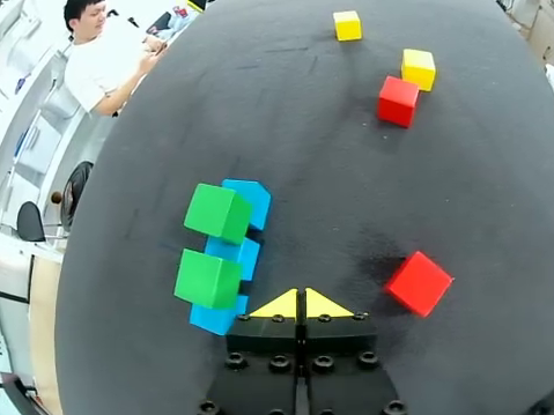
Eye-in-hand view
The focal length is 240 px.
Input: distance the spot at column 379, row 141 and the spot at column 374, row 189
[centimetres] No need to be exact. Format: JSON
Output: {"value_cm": 5}
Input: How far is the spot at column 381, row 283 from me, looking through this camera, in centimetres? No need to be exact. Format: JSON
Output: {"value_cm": 16}
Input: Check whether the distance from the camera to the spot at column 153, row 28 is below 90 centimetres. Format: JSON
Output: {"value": false}
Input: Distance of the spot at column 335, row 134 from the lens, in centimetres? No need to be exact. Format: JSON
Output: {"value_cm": 21}
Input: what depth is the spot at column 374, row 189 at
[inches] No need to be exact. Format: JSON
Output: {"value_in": 7}
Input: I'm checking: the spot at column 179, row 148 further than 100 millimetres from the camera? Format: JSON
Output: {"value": true}
